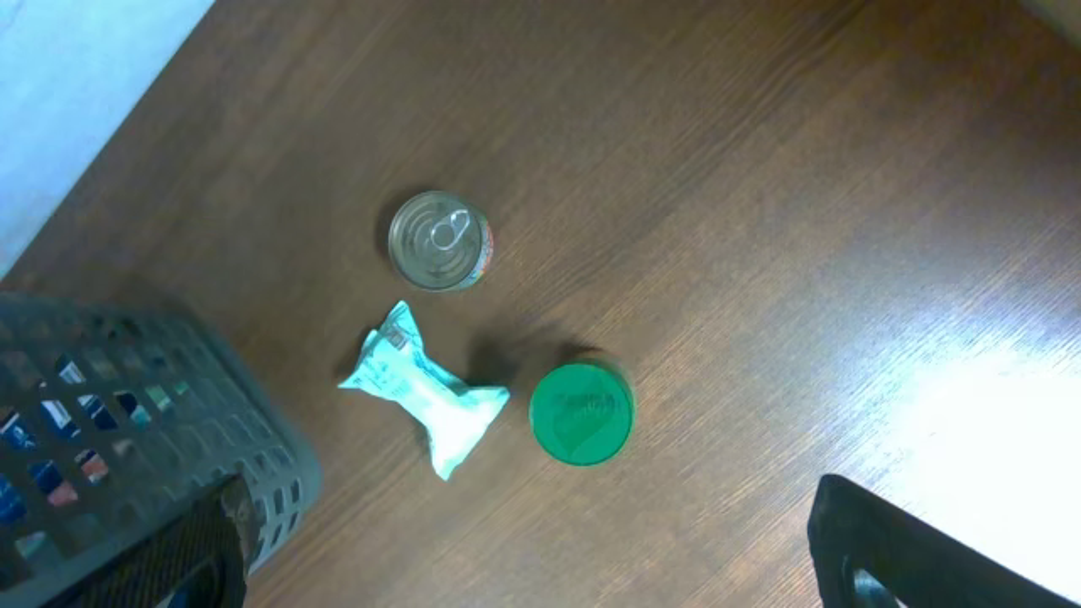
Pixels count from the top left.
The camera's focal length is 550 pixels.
Input: Tell me how wide the green-lidded jar at pixel (x=583, y=396) is.
[a] 6.9 cm
[b] 2.9 cm
[c] 4.5 cm
Output: a
